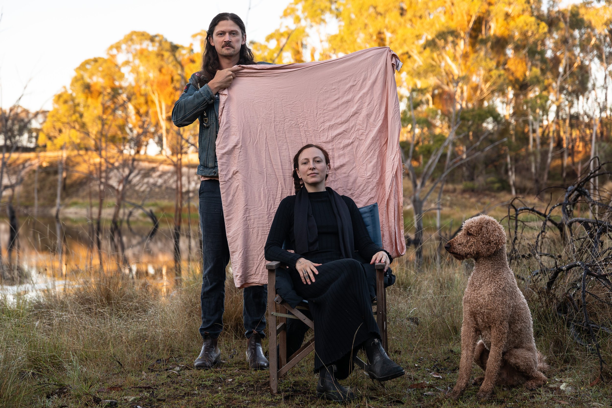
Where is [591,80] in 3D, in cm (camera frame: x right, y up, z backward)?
(1333, 577, -2223)

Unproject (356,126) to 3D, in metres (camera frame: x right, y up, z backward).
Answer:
(0.37, 0.57, -3.49)

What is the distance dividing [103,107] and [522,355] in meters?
15.7

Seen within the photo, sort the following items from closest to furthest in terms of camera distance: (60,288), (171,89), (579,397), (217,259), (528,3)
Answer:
(579,397)
(217,259)
(60,288)
(528,3)
(171,89)

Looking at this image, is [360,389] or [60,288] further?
[60,288]

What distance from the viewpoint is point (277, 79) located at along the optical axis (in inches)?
136

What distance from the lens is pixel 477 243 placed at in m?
2.44

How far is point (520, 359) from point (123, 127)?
25.8 m

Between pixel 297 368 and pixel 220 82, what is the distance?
200 centimetres

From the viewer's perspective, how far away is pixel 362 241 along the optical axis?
2.98 metres

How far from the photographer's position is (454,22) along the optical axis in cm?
1747

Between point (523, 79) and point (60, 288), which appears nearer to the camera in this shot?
point (60, 288)

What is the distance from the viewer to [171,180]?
30391 millimetres

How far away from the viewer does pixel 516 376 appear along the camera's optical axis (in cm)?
261

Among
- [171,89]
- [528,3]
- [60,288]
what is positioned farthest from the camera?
[171,89]

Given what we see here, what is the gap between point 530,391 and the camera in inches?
102

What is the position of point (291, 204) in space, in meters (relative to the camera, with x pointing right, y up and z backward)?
(-0.09, 0.00, -2.99)

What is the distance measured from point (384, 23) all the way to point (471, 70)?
13.1ft

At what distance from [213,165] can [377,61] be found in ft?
4.56

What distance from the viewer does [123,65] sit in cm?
2561

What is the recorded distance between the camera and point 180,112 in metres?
3.20

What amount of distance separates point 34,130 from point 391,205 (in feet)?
107

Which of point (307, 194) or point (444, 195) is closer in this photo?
point (307, 194)
